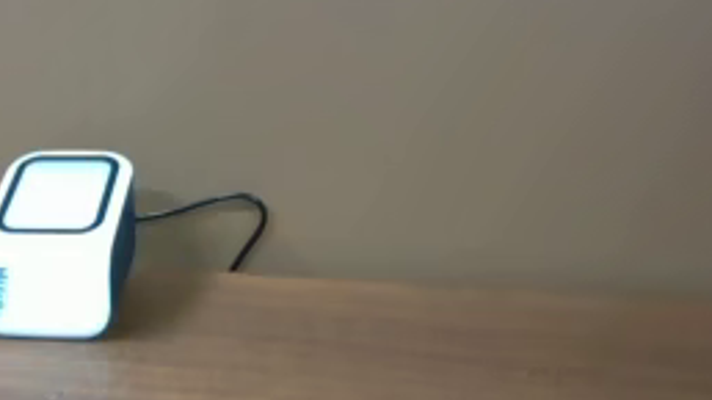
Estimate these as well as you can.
What distance is the surface at (282, 12) from the camera at?
Answer: about 60.7 centimetres
What distance is the surface at (97, 227) from the camera at?
Answer: about 54.3 centimetres
What distance is the surface at (260, 172) from the camera at?
Answer: about 64.5 centimetres
What distance is the surface at (150, 26) from the camera at?
Answer: about 61.3 centimetres
What distance is the surface at (100, 117) from the camera at?
Answer: about 63.6 centimetres
